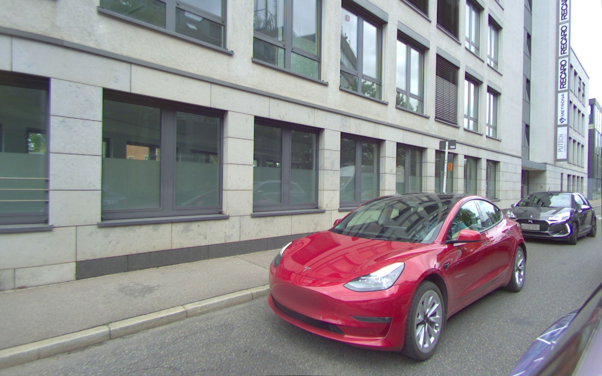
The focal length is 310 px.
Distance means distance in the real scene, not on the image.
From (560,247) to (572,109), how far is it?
1157 inches

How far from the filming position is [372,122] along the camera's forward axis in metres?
9.06

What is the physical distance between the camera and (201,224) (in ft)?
18.8

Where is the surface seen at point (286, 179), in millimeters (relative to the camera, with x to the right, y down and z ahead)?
(-248, -109, 7262)

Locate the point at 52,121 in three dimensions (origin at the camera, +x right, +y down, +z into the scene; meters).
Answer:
(-3.39, -0.84, 4.32)

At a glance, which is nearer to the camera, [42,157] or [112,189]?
[42,157]

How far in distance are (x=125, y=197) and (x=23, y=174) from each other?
4.33ft

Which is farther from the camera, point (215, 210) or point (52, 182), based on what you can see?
point (215, 210)

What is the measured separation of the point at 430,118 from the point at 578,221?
5194mm

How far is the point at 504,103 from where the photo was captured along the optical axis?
16.7m

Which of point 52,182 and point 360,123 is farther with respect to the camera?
point 360,123

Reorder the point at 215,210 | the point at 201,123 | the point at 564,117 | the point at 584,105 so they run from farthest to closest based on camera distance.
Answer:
the point at 584,105 → the point at 564,117 → the point at 201,123 → the point at 215,210

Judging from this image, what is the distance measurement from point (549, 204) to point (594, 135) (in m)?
46.7

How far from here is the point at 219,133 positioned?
616 cm

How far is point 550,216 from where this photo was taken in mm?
8722

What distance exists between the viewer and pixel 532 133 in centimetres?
2441

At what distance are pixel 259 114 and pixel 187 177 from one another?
6.38 feet

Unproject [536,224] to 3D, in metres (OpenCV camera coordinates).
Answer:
(6.81, 1.09, 8.86)

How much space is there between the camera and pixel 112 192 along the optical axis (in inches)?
197

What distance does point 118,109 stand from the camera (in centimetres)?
689

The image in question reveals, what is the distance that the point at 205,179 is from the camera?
19.7 ft

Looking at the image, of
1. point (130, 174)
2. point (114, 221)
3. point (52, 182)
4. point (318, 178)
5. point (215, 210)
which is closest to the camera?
point (52, 182)

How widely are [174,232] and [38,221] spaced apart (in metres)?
1.86
